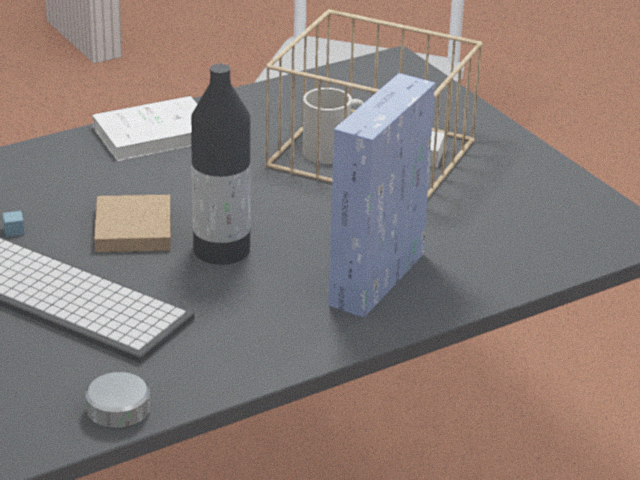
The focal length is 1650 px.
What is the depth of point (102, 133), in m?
2.831
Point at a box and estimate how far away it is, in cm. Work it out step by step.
Position in the image: (380, 193)
Endpoints: (371, 309), (386, 84)
Size in pixels = sqrt((386 - 371)^2 + (309 - 84)^2) = 225 px
Real size: about 32.8 cm
Depth = focal length * real size / size in pixels = 1650 * 32.8 / 225 = 240.5 cm
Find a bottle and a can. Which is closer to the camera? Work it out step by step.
Bottle: at (220, 172), depth: about 242.7 cm
Can: at (117, 400), depth: about 216.9 cm
Compare the depths: 216.9 < 242.7
Closer to the camera: can
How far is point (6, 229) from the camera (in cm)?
255.7
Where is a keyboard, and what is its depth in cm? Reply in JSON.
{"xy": [86, 303], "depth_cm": 239.3}
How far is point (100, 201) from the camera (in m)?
2.614
